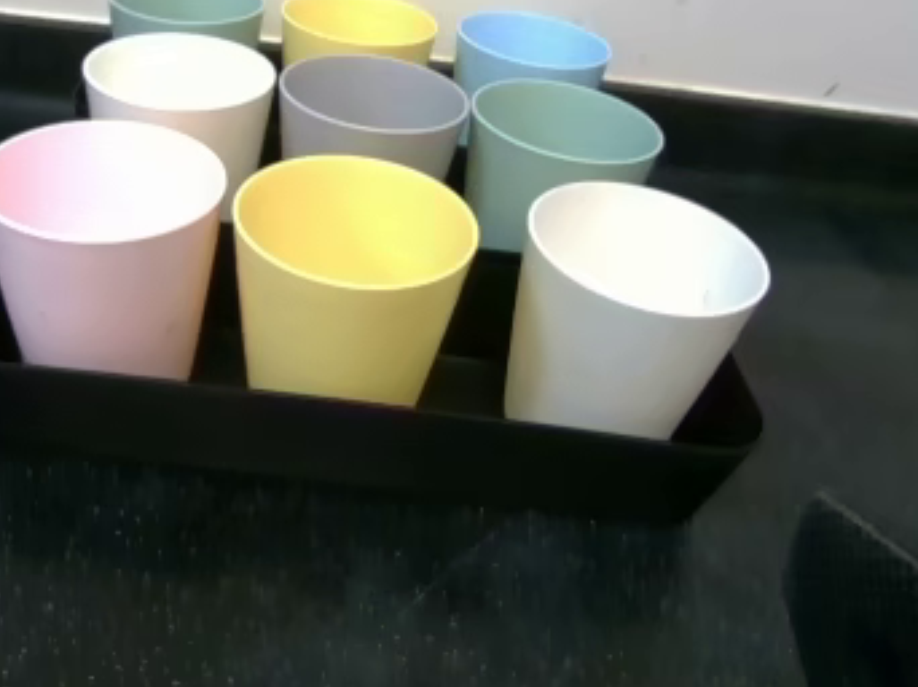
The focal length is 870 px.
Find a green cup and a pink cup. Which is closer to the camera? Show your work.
Green cup: pixel (202, 1), depth ≈ 44.8 cm
Pink cup: pixel (95, 189), depth ≈ 29.9 cm
Compare the depths: 29.9 < 44.8
Closer: pink cup
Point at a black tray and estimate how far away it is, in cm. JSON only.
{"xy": [441, 449], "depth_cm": 28.6}
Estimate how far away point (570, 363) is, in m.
0.274
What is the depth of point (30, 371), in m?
0.265
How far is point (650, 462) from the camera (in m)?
0.286
